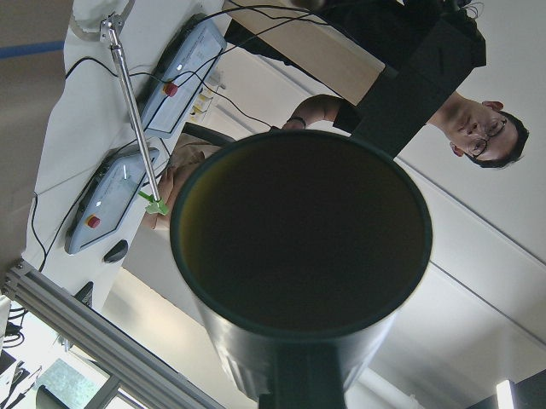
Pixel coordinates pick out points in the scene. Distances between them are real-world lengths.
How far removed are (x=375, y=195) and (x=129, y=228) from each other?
4.534ft

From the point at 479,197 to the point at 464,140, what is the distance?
1.089m

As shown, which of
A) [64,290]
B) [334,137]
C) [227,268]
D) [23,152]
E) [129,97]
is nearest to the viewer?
[334,137]

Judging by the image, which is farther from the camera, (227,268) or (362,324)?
(227,268)

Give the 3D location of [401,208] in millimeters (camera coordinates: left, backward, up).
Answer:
(-42, -131, -1)

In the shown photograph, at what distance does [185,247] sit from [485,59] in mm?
882

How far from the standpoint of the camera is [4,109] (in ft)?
1.296

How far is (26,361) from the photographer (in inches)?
50.88

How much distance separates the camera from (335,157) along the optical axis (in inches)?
5.45

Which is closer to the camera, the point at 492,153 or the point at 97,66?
the point at 97,66

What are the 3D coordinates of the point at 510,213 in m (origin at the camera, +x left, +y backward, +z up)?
(-1.340, -2.239, -0.038)

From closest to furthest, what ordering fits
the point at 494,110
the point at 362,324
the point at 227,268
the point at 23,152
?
1. the point at 362,324
2. the point at 227,268
3. the point at 23,152
4. the point at 494,110

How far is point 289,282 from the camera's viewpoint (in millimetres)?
174

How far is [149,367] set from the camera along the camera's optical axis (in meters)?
0.604

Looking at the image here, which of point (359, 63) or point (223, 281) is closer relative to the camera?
point (223, 281)

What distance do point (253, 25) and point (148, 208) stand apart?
2.091 ft

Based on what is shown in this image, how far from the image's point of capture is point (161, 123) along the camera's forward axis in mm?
977

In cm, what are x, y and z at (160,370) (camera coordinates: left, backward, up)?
(17.3, -60.9, -25.1)

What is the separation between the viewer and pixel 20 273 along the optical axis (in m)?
0.605

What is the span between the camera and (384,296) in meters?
0.144

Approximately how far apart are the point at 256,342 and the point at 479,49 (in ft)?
2.932

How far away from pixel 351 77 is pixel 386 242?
0.876 metres

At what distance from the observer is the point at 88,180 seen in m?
0.898
